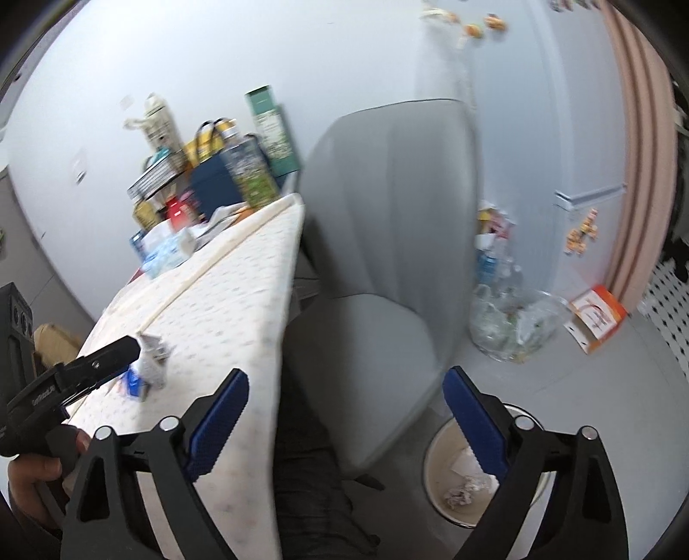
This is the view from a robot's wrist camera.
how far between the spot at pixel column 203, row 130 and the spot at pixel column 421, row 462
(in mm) 1257
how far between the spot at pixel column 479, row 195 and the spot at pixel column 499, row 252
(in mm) 682
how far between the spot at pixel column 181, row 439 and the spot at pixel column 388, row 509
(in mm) 868
